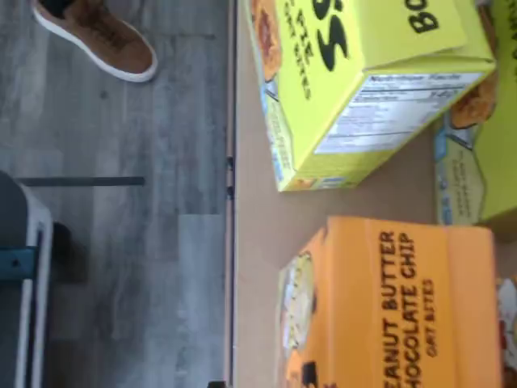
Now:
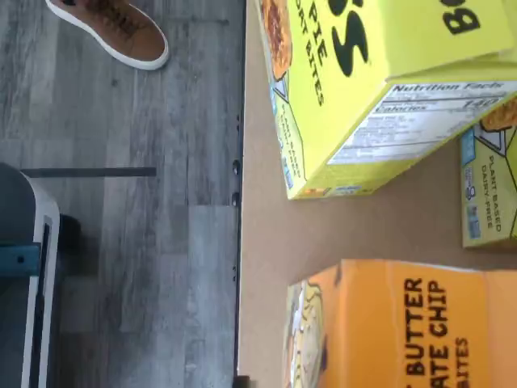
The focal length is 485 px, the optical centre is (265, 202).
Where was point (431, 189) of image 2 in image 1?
[409, 181]
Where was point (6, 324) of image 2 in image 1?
[0, 328]
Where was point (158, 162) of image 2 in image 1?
[148, 171]
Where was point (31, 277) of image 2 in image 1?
[26, 281]
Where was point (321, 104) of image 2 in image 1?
[308, 98]
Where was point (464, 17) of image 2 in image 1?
[426, 19]
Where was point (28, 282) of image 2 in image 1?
[22, 286]
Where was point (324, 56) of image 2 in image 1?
[310, 55]
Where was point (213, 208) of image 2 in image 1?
[202, 217]
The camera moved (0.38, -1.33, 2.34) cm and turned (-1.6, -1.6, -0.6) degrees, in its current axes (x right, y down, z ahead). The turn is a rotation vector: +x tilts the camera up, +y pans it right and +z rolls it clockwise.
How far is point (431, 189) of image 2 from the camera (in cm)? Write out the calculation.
Same point in image 1: (409, 181)
Lens distortion: small
Corrected for the turn = (409, 181) rotated by (1.6, 1.6, 0.6) degrees = (424, 169)
Disparity in y = 169 − 189 = -20 px
Pixels from centre = 169 − 202 = -33 px
Depth = (focal length × move down − pixels from centre × move ahead) / disparity = (485 × (-1.33) − (-33) × 2.34) / (-20) = (-645.05 − (-77.22)) / (-20) = -567.83 / (-20) = 28.4 cm
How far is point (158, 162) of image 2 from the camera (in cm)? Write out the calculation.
Same point in image 1: (148, 171)
Lens distortion: small
Corrected for the turn = (148, 171) rotated by (1.6, 1.6, 0.6) degrees = (162, 156)
Disparity in y = 156 − 162 = -6 px, too small to triangulate
Depth by eye ≈ 101.3 cm
